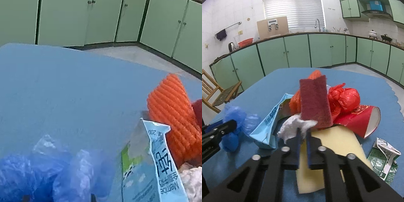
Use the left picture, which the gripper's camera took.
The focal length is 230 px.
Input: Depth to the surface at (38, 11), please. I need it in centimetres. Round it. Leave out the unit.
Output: 164
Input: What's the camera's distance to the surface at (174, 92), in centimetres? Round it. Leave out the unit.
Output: 26
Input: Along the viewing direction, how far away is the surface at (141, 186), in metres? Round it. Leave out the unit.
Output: 0.17
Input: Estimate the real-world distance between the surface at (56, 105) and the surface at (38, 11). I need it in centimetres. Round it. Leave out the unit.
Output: 156
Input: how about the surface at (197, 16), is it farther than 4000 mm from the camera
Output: no
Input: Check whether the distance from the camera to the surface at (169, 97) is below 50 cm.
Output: yes
